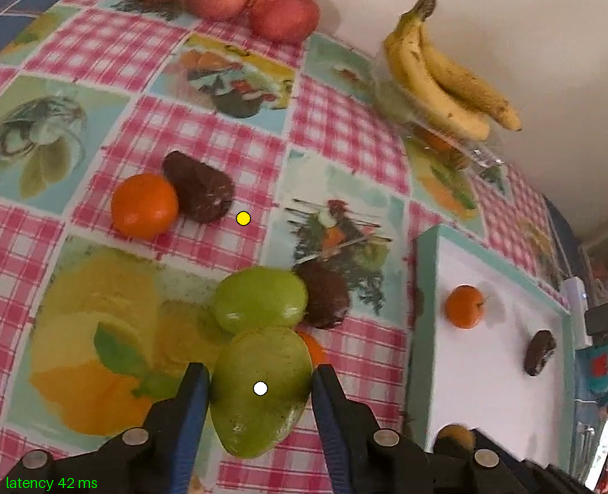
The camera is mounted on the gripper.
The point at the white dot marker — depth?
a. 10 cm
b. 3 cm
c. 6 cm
a
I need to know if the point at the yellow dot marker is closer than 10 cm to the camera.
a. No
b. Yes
a
